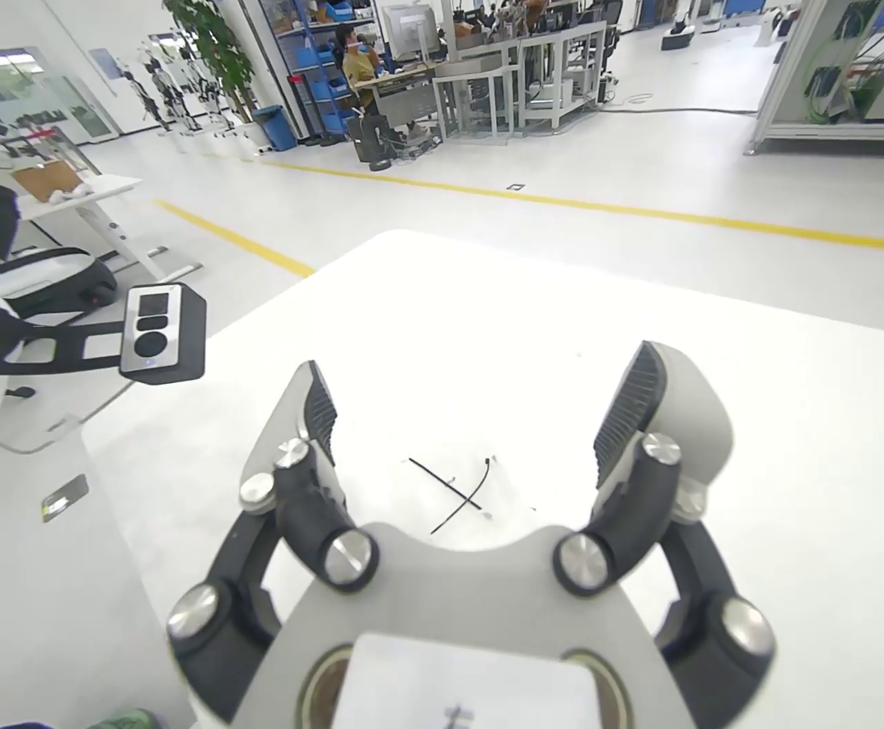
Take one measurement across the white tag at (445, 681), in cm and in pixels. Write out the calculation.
Physical span ~ 3.4 cm
Opposite edges: (344, 681), (593, 681)
Span in the image = 593 - 344 = 249 px
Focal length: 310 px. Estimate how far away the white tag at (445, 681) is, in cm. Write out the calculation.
Depth = focal length * physical span / span in the image = 310 * 3.4 / 249 = 4.2 cm
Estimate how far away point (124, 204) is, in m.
3.556
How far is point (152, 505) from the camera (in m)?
0.307
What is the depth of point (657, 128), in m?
2.973
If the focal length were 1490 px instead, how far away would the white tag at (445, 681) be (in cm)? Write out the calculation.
Depth = focal length * physical span / span in the image = 1490 * 3.4 / 249 = 20.3 cm
